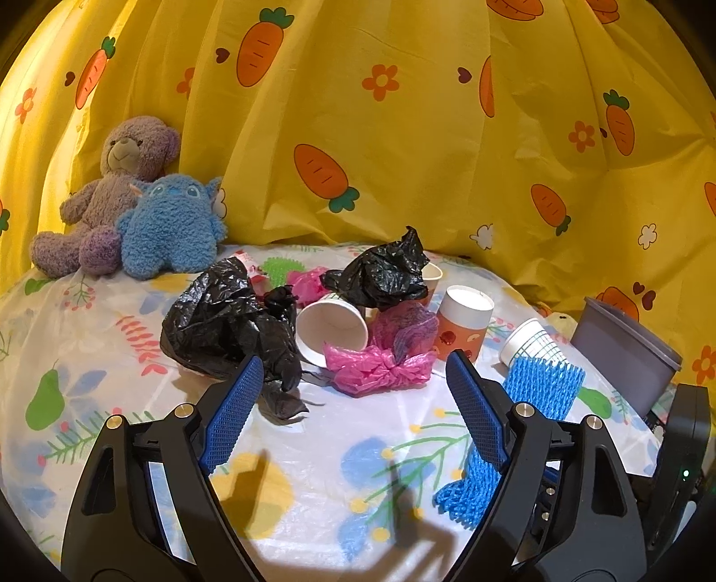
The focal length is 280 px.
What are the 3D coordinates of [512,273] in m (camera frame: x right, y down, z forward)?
(0.392, -0.031, 0.594)

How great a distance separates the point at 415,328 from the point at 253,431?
15.4 cm

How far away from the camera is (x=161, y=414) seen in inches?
6.22

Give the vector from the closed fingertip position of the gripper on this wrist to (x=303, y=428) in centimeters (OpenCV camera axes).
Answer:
(-3.9, 7.4, 5.5)

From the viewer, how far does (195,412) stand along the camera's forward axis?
0.069 m

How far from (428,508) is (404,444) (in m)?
0.058

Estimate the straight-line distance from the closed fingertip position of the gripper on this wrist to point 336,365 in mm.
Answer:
95

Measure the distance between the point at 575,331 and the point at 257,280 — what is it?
19.33 inches

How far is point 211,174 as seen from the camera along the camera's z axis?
44.3cm

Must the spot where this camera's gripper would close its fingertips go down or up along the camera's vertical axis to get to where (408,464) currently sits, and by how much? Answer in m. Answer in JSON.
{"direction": "down", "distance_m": 0.095}

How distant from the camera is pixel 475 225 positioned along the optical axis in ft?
1.598

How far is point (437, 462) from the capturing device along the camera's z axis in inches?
6.57

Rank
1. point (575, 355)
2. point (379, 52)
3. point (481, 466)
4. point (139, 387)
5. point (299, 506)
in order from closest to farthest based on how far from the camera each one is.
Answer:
point (299, 506), point (481, 466), point (139, 387), point (575, 355), point (379, 52)

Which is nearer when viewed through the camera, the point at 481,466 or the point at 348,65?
the point at 481,466

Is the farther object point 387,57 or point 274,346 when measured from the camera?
point 387,57

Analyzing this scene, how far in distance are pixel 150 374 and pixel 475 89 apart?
602 millimetres

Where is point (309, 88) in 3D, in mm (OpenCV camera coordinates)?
(-83, -365, 404)

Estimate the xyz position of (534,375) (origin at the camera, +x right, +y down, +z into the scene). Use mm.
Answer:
(176, 88, 214)

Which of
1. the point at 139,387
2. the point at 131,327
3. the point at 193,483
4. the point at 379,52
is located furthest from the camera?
the point at 379,52

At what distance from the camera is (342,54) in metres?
0.386

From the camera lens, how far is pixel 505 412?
0.072 m

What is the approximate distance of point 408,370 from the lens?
0.225m

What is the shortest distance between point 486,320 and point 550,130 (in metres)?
0.572

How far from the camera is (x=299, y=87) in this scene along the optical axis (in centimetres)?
36.8

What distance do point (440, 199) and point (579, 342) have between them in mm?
364

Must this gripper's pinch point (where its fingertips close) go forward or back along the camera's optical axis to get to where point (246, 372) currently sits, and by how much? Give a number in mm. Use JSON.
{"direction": "back", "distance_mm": 32}
